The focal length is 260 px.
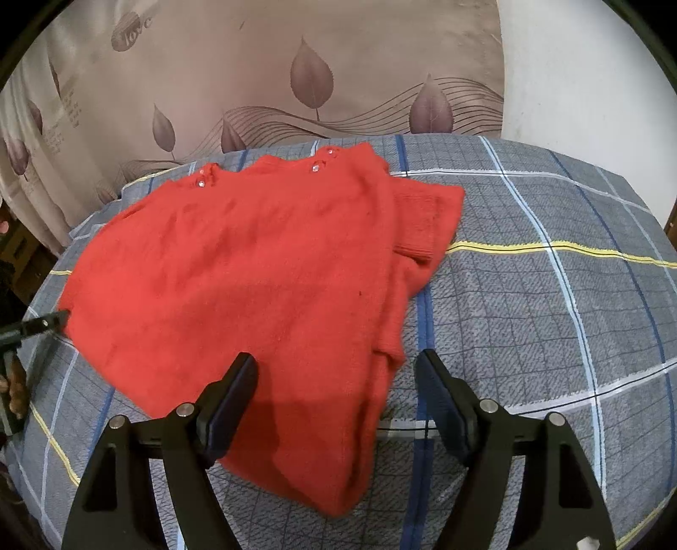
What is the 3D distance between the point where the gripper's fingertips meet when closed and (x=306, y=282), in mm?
43

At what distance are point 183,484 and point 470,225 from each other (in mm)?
213

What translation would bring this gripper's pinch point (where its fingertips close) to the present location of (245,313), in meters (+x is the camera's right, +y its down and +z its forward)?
(-0.053, -0.021, 0.009)

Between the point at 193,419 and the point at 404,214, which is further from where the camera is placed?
the point at 404,214

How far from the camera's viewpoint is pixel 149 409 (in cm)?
11.2

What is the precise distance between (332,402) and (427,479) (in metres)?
0.056

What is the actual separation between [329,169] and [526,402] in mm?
225

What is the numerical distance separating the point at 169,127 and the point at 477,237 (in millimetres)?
476

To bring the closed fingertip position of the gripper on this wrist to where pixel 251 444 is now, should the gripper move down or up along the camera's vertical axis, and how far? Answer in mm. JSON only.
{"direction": "down", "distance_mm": 33}

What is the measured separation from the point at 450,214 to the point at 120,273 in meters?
0.290

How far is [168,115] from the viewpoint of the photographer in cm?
29.1

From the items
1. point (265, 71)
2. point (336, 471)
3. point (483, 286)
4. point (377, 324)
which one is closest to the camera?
point (336, 471)

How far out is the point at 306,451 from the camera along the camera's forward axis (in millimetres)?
89

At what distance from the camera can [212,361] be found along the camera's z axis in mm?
127

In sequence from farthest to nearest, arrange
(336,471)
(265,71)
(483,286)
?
(265,71), (483,286), (336,471)

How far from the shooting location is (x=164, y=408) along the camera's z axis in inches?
4.42

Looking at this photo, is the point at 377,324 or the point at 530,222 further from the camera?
the point at 530,222

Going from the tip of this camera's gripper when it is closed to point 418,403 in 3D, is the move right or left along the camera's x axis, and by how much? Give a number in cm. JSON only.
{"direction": "right", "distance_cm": 3.6}

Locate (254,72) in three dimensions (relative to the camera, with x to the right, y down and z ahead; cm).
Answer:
(-10.4, -26.6, 22.9)

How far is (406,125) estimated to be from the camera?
0.279m

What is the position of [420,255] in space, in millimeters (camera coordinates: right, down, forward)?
(46, -17, 140)

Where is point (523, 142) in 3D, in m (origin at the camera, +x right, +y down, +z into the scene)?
(0.250, -0.192, 0.243)

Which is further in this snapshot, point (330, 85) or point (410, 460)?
point (330, 85)

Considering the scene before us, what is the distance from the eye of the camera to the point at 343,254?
145 millimetres

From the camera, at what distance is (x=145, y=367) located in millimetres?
131

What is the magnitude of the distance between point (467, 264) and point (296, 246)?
0.109 meters

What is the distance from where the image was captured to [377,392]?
100 mm
